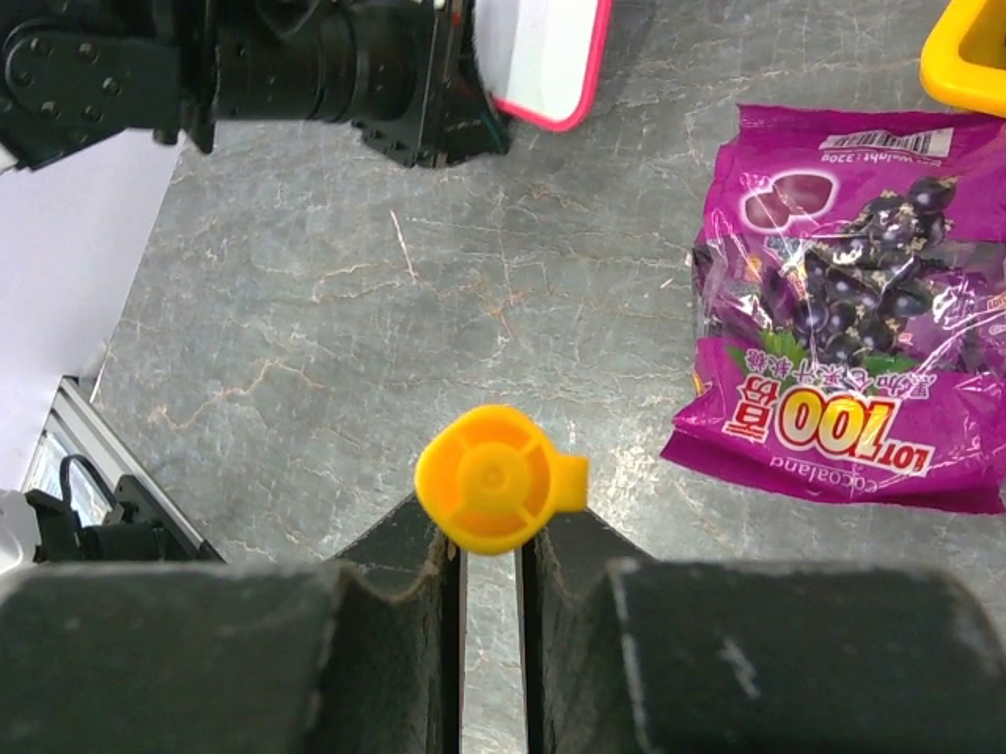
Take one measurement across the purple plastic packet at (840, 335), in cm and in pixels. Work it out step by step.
Real size ≈ 16.8 cm
Endpoints: (832, 501), (851, 114)
Size in pixels = sqrt((851 - 832)^2 + (501 - 114)^2) = 387 px
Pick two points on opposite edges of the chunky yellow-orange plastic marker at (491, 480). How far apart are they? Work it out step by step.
Real size ≈ 2.0 cm
Endpoints: (430, 516), (551, 446)
Size in pixels = sqrt((551 - 430)^2 + (516 - 446)^2) = 140 px
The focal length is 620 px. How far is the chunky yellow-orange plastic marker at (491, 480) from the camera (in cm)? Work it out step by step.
Distance from the camera = focal length * real size / size in pixels = 620 * 2.0 / 140 = 8.9 cm
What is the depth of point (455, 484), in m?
0.09
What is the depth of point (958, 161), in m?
0.23
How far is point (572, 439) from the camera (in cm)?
37.0
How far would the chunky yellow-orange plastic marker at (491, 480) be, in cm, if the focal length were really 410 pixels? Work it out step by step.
Distance from the camera = focal length * real size / size in pixels = 410 * 2.0 / 140 = 5.9 cm
